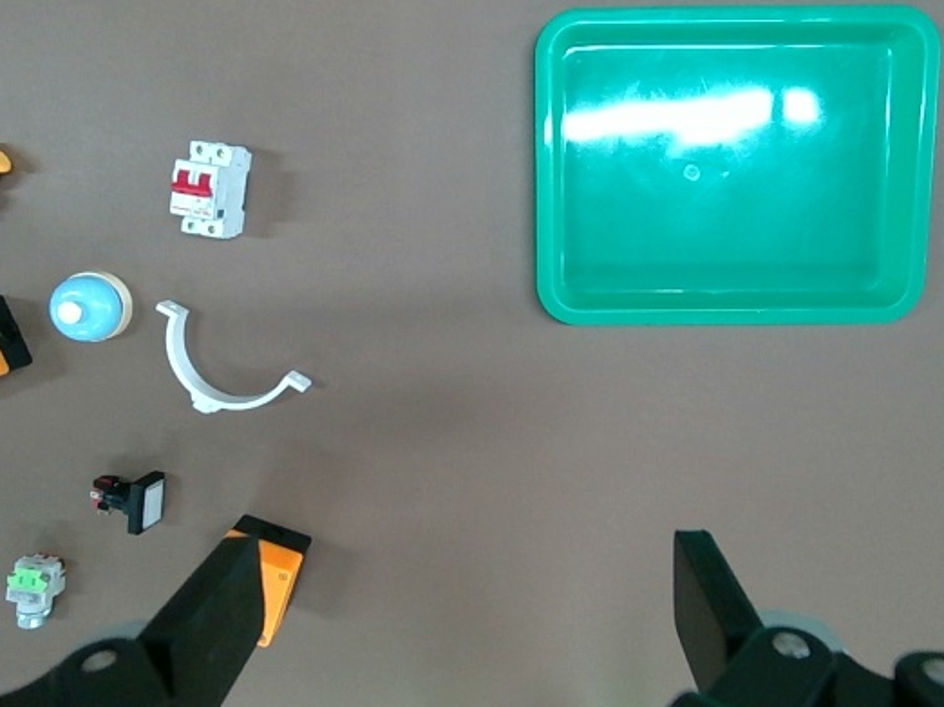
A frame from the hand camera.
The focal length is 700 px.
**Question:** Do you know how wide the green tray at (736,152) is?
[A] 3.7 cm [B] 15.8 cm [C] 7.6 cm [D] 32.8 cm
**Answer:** [D] 32.8 cm

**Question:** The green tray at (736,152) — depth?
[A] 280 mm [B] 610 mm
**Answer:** [B] 610 mm

